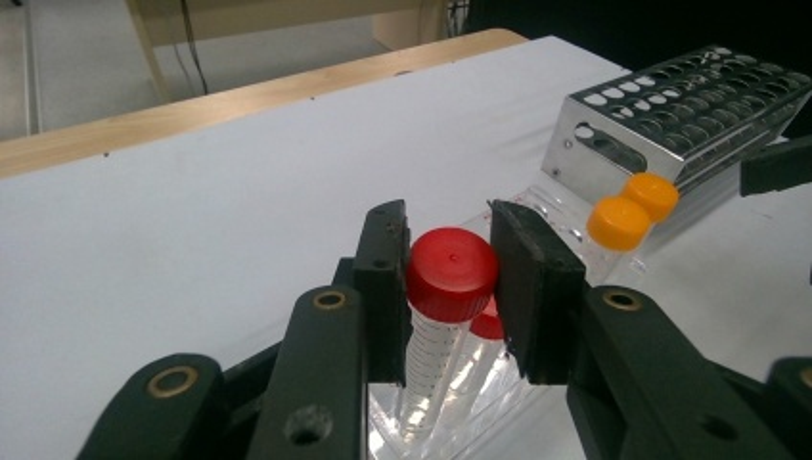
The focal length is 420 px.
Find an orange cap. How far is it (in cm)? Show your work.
Position in the image: (619, 223)
Opposite edges: (593, 211), (642, 235)
Apparent size = sqrt((642 - 593)^2 + (235 - 211)^2) = 55 px
Actual size: about 2.0 cm
Distance from the camera = focal length * actual size / apparent size = 420 * 2.0 / 55 = 15.3 cm
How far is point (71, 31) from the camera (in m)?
2.181
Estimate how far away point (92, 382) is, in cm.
22.2
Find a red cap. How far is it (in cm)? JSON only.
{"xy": [452, 269], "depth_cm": 9.6}
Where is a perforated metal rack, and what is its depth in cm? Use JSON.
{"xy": [669, 121], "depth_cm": 31.4}
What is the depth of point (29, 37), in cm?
208.7
